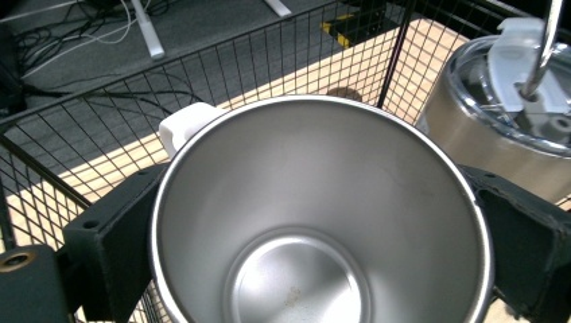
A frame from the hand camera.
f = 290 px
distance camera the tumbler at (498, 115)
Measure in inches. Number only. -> 5.4
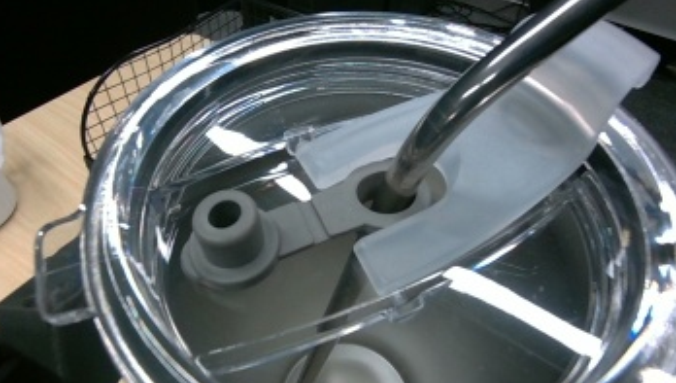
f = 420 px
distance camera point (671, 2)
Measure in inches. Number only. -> 61.2
